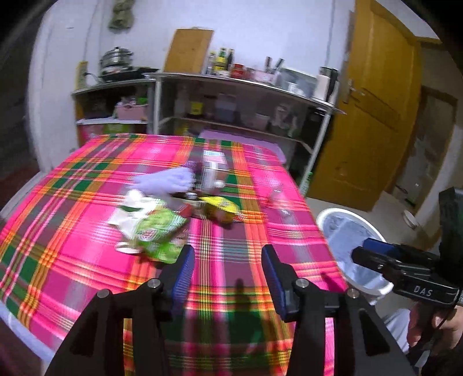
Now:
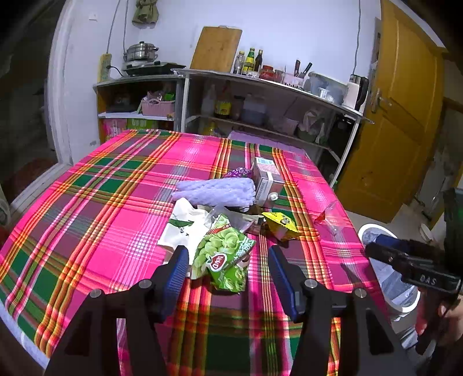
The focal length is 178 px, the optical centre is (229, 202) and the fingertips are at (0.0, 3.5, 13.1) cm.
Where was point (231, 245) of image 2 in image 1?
[163, 222]
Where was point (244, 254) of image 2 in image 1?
[176, 231]
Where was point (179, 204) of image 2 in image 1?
[130, 194]
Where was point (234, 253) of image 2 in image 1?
[165, 228]
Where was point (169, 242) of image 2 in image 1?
[116, 222]
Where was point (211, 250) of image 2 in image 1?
[146, 226]
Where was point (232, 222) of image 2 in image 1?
[170, 205]
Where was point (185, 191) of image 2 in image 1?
[139, 184]
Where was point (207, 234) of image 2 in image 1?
[146, 215]
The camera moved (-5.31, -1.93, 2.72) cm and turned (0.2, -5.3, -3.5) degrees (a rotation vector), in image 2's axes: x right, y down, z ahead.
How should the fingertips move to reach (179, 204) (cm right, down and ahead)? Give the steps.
Match in image 1: (130, 194)
Lens distortion: too large to triangulate
Estimated depth ≈ 19.3 cm
Right of the camera ≈ -5.6 cm
Down from the camera ≈ 0.2 cm
From the fingertips = (right, down, depth) − fingertips = (-5.6, 0.2, 19.3) − (0.0, 3.5, 13.1) = (-5.6, -3.3, 6.2) cm
Would the fingertips close on that exact spot? no
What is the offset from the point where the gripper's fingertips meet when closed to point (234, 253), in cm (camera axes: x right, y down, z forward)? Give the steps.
Match in image 1: (165, 228)
Lens distortion: too large to triangulate
Estimated depth ≈ 14.1 cm
Right of the camera ≈ 0.4 cm
Down from the camera ≈ 4.2 cm
From the fingertips = (right, down, depth) − fingertips = (0.4, 4.2, 14.1) − (0.0, 3.5, 13.1) = (0.4, 0.7, 1.0) cm
Would the fingertips close on that exact spot? maybe
